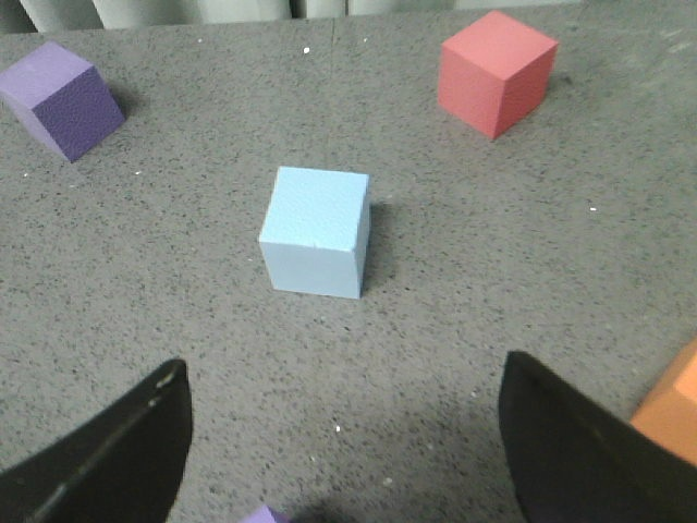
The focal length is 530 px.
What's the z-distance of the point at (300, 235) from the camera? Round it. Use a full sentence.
The distance from the camera to the point at (300, 235) is 0.32 m.

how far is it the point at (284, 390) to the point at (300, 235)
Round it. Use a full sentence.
The real-world distance between the point at (284, 390) and the point at (300, 235) is approximately 0.10 m.

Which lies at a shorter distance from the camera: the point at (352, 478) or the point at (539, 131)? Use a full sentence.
Of the point at (352, 478) and the point at (539, 131), the camera is closer to the point at (352, 478).

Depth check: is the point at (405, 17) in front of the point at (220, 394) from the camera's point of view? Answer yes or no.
No.

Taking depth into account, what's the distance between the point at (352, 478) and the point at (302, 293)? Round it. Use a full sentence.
From the point at (352, 478) to the point at (302, 293) it is 0.12 m.

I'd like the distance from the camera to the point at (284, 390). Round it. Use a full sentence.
From where the picture was taken, the point at (284, 390) is about 0.33 m away.

